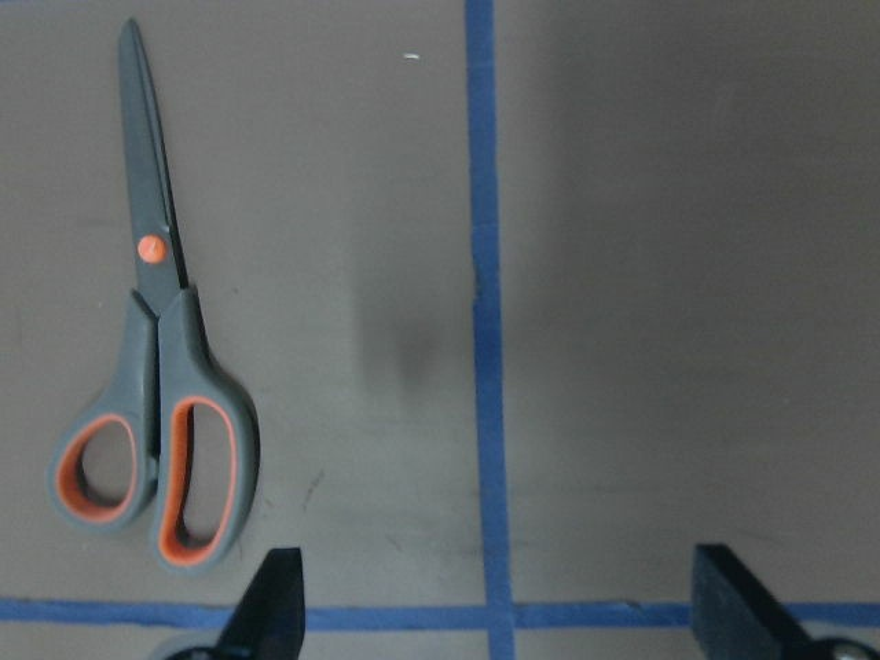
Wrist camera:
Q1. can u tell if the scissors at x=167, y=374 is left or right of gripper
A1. left

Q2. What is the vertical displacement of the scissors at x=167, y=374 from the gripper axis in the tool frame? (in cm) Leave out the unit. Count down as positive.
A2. -3.3

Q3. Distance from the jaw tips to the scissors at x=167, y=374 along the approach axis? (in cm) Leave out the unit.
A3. 8.4

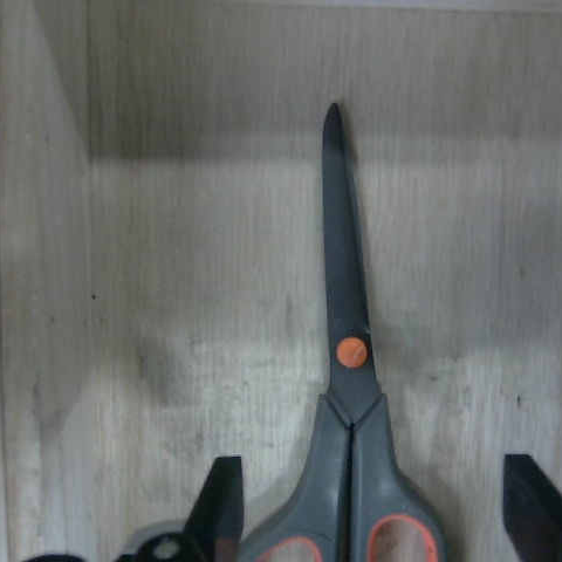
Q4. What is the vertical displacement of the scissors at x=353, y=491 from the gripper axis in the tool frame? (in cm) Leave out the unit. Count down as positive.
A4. 1.4

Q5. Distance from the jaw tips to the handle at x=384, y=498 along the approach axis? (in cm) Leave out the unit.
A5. 1.7

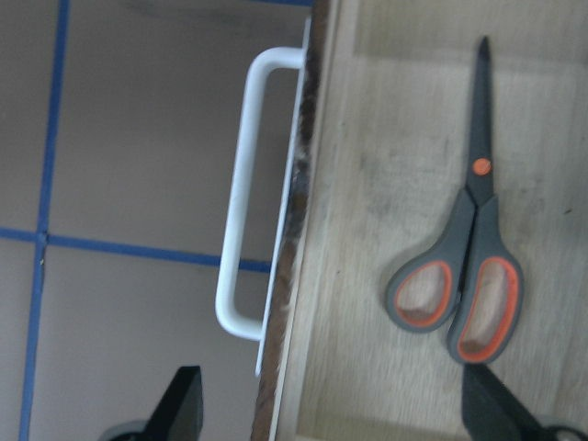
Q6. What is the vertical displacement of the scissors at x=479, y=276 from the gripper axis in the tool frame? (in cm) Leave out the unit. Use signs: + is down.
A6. -1.5

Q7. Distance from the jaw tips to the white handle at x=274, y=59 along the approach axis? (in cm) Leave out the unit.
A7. 9.3

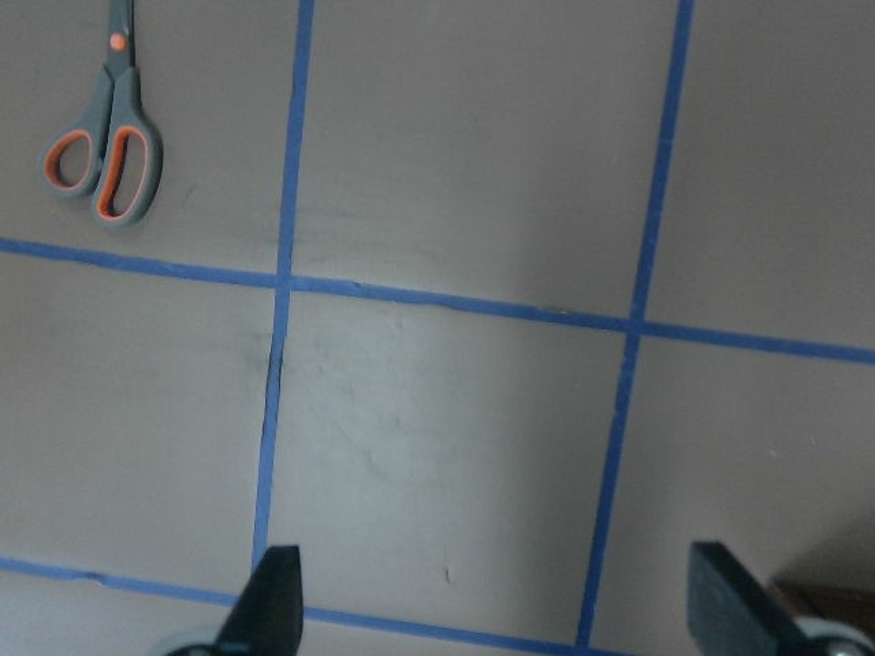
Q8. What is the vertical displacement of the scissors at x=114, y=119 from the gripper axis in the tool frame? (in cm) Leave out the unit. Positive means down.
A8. -17.0

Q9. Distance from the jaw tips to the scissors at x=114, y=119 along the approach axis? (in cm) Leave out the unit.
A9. 28.3

